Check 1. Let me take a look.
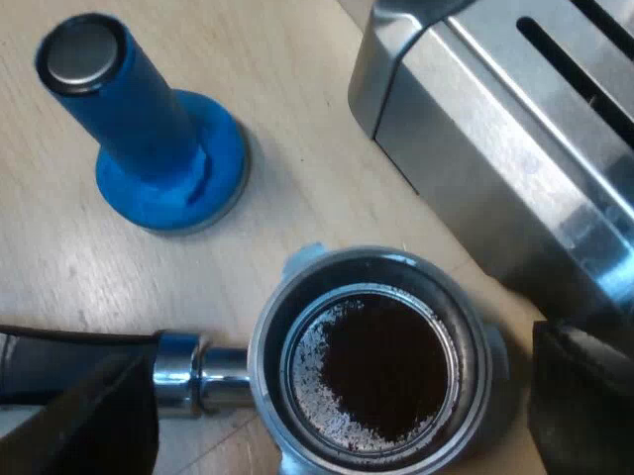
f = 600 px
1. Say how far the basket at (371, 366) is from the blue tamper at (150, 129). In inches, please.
Taking depth into account, the basket at (371, 366) and the blue tamper at (150, 129) are 3.5 inches apart.
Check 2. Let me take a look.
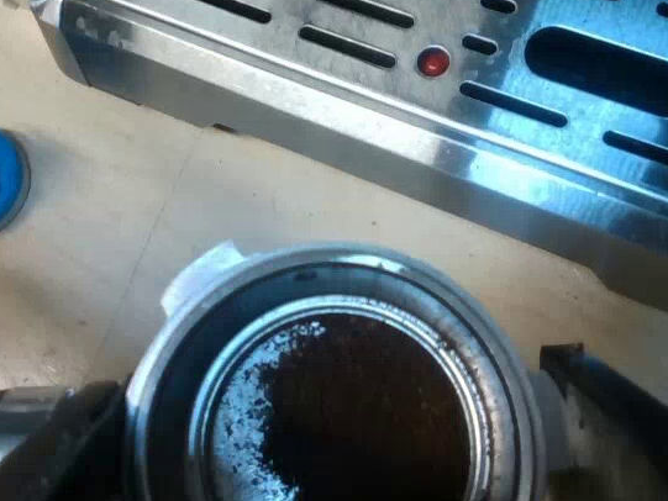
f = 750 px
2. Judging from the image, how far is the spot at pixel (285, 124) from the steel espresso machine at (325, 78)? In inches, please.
A straight line from the spot at pixel (285, 124) to the steel espresso machine at (325, 78) would be 0.9 inches long.
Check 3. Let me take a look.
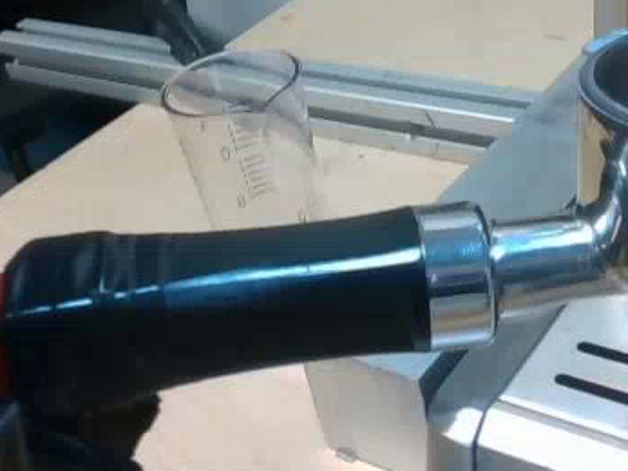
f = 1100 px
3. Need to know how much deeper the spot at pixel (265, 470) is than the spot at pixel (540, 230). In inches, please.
Seen from the camera, the spot at pixel (265, 470) lies further off than the spot at pixel (540, 230) by about 8.2 inches.
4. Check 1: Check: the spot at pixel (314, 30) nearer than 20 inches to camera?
yes
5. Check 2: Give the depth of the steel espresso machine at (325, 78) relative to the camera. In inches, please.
From where the picture was taken, the steel espresso machine at (325, 78) is about 10.4 inches away.
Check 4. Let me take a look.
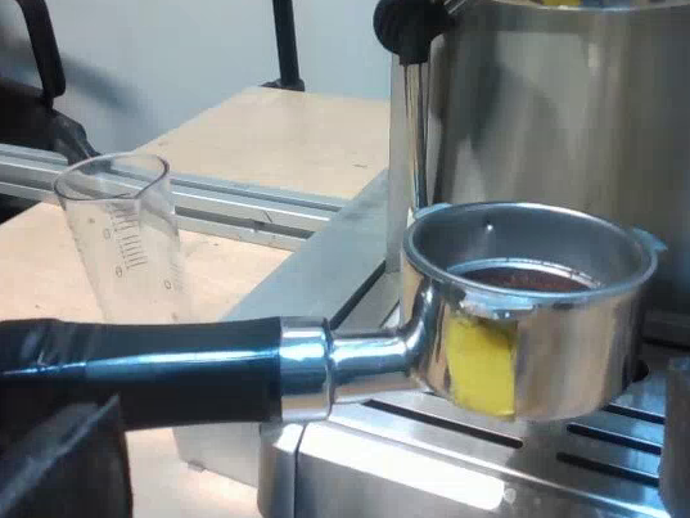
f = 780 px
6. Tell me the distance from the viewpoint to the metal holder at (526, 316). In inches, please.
The metal holder at (526, 316) sits 6.3 inches from the camera.
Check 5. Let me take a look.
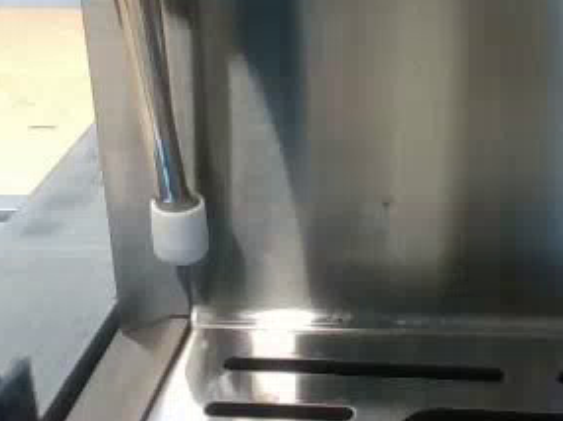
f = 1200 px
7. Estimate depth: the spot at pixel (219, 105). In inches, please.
The z-distance from the camera to the spot at pixel (219, 105) is 11.0 inches.
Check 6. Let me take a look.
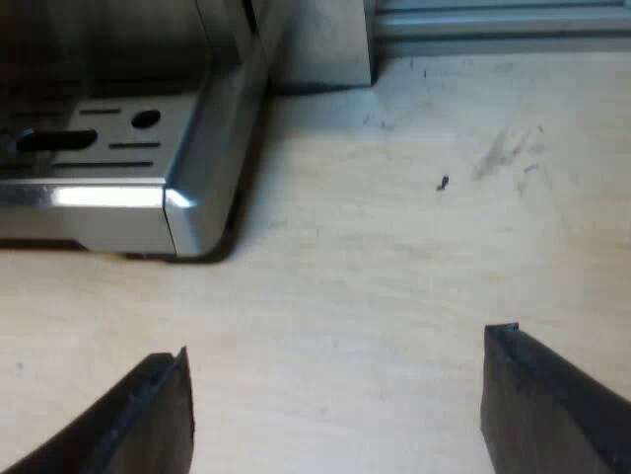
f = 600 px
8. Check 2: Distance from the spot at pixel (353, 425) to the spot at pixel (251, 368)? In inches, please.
The estimated distance from the spot at pixel (353, 425) to the spot at pixel (251, 368) is 0.7 inches.
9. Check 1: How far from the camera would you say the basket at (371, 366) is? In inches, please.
Along the camera's viewing axis, the basket at (371, 366) is 6.5 inches out.
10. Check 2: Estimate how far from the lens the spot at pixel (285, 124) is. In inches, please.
The depth at the spot at pixel (285, 124) is 10.9 inches.
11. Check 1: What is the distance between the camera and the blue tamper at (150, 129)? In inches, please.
The distance between the lens and the blue tamper at (150, 129) is 6.6 inches.
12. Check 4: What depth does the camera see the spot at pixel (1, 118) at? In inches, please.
Seen from the camera, the spot at pixel (1, 118) lies at a depth of 56.6 inches.
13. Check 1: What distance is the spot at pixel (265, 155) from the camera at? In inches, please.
The distance between the lens and the spot at pixel (265, 155) is 8.4 inches.
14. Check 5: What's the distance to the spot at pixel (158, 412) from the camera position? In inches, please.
From the lens, the spot at pixel (158, 412) is about 11.1 inches away.
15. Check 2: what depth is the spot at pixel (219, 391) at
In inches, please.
The camera sees the spot at pixel (219, 391) at a depth of 4.7 inches.
